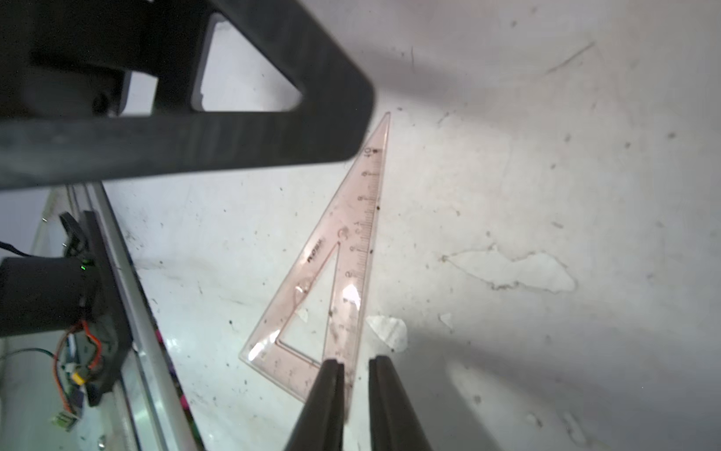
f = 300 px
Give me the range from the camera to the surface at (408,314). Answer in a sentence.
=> The camera sees the surface at (408,314) at a depth of 11.2 centimeters.
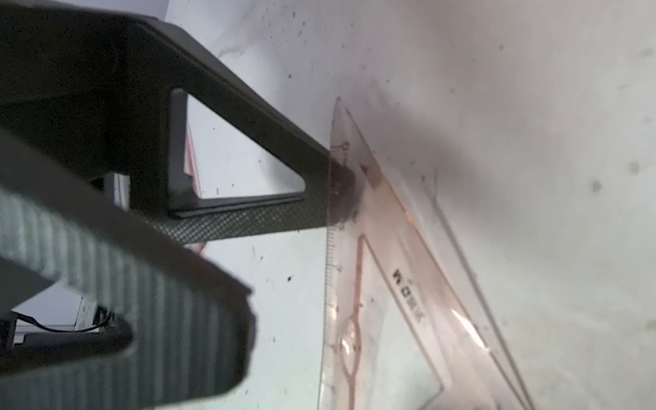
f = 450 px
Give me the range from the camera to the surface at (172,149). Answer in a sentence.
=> The camera sees the surface at (172,149) at a depth of 14.3 centimeters.
